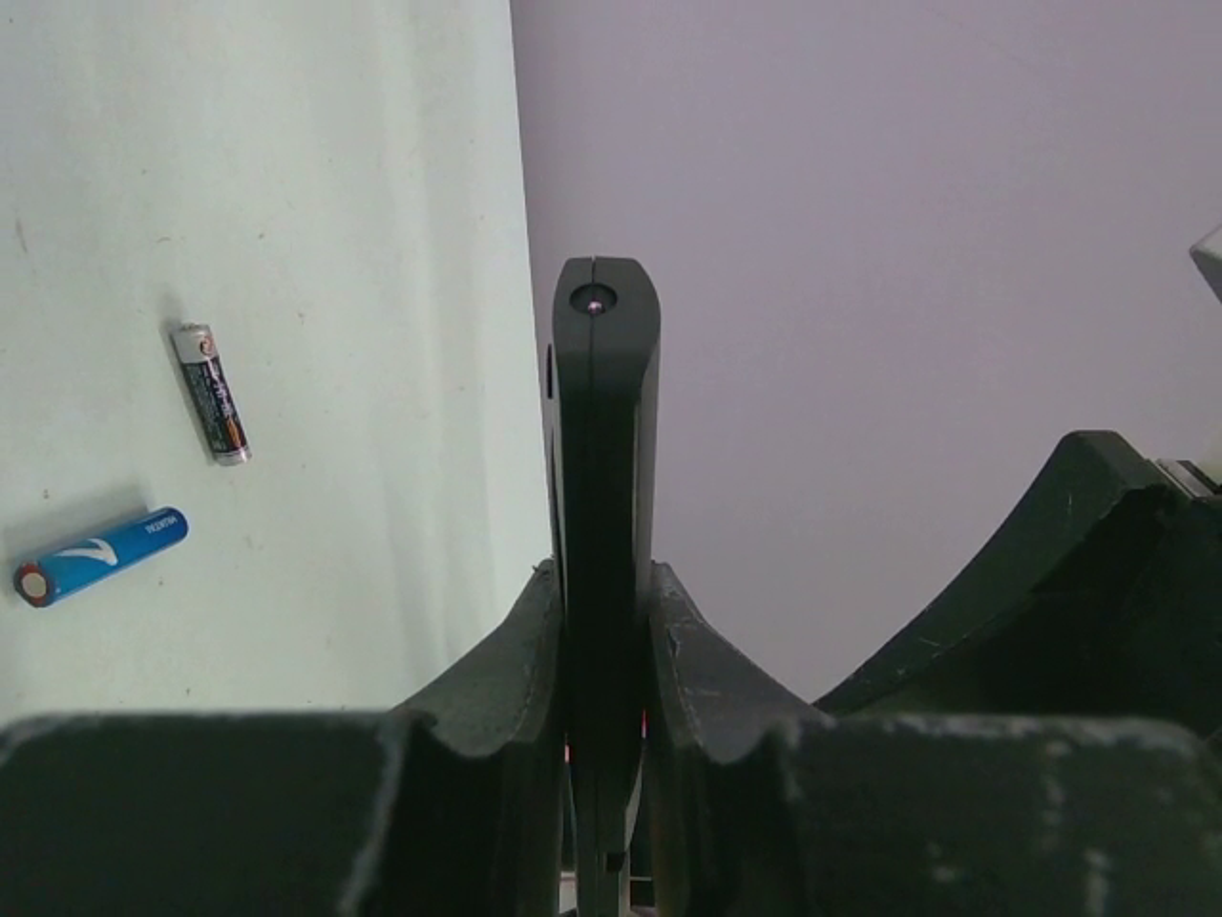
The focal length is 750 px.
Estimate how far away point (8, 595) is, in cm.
16.1
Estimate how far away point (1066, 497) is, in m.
0.151
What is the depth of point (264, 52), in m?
0.265
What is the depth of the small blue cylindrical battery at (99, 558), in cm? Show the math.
True size ≈ 4.2 cm
Endpoints: (19, 591), (185, 524)
Size in pixels = sqrt((185 - 19)^2 + (591 - 524)^2) = 179 px
Depth = focal length * true size / size in pixels = 750 * 4.2 / 179 = 17.6 cm
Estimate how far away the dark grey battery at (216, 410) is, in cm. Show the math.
True size ≈ 4.3 cm
Endpoints: (188, 323), (234, 463)
Size in pixels = sqrt((234 - 188)^2 + (463 - 323)^2) = 147 px
Depth = focal length * true size / size in pixels = 750 * 4.3 / 147 = 21.9 cm
